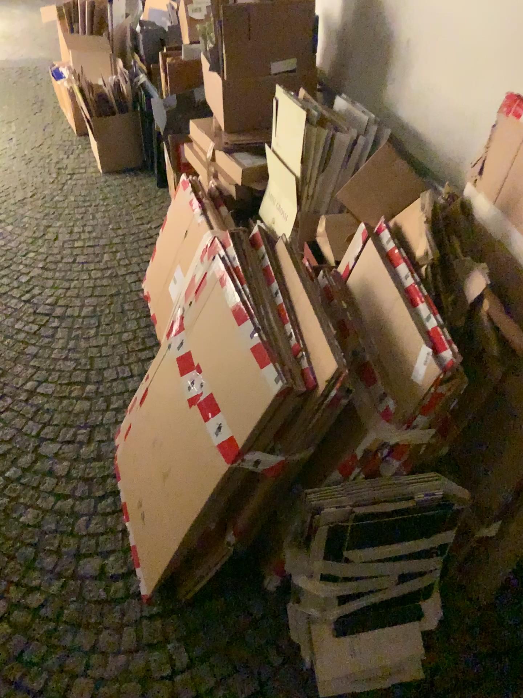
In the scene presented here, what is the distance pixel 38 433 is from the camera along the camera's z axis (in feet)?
6.82

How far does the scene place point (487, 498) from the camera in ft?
4.95

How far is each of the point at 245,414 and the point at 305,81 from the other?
4.94 ft

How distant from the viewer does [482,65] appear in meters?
1.58

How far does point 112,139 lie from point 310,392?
2.82m

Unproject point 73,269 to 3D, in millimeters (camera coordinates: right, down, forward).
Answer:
(-915, -351, 2828)

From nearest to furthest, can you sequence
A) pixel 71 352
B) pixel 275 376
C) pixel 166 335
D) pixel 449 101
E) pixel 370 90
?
pixel 275 376 < pixel 449 101 < pixel 166 335 < pixel 370 90 < pixel 71 352

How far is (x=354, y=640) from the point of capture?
1541mm

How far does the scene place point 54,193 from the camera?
3.40 m

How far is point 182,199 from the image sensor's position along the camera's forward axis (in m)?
2.33

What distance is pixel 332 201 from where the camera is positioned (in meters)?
1.94

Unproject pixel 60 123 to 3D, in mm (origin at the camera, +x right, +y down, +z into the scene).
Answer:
(-1458, -1591, 4203)

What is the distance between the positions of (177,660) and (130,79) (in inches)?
130

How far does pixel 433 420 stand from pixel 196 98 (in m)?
2.07

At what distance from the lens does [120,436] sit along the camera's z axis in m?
1.92

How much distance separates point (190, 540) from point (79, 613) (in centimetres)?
40

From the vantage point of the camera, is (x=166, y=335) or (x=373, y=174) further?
(x=166, y=335)

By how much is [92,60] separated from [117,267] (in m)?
1.81

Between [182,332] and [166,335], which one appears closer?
[182,332]

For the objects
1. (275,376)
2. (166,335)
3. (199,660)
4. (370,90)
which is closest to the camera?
(275,376)

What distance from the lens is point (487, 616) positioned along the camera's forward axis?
165 centimetres

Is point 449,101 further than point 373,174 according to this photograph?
Yes

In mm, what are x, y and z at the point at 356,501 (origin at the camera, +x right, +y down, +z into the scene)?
(223, 369, 1334)
